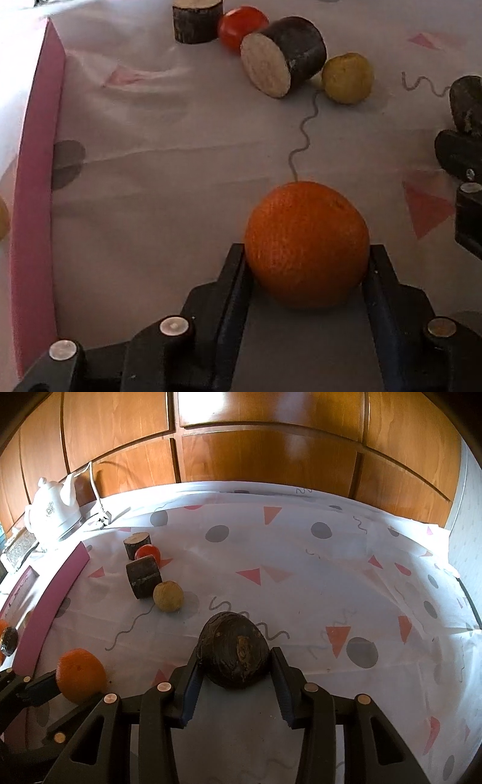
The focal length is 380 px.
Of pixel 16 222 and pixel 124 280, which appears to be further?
pixel 124 280

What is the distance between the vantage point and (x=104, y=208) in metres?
0.150

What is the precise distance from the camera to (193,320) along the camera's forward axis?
88mm

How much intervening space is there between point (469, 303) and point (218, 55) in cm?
17.8

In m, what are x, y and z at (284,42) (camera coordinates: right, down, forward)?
(0.019, -0.069, 0.161)

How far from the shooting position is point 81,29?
227 millimetres

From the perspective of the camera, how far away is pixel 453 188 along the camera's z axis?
14.3 centimetres

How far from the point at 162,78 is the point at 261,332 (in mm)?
141

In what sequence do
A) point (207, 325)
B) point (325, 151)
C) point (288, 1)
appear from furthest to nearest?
1. point (288, 1)
2. point (325, 151)
3. point (207, 325)

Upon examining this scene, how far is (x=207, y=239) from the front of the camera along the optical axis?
0.140 meters

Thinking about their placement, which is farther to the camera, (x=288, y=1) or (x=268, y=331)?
(x=288, y=1)

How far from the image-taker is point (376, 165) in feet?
0.505

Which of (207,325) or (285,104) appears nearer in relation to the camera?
(207,325)

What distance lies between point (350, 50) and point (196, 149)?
113mm

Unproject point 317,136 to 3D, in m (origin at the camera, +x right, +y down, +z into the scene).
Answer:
(0.034, -0.027, 0.166)

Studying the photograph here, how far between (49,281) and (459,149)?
170 mm

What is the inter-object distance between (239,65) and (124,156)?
82mm

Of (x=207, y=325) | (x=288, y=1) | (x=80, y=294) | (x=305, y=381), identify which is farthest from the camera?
(x=288, y=1)

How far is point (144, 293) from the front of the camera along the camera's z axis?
0.129m

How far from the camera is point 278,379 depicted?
0.109 metres

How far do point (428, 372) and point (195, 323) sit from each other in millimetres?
53

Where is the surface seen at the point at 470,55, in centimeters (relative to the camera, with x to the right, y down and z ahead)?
(14.5, -8.8, 19.7)

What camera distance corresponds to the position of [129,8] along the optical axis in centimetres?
23.5
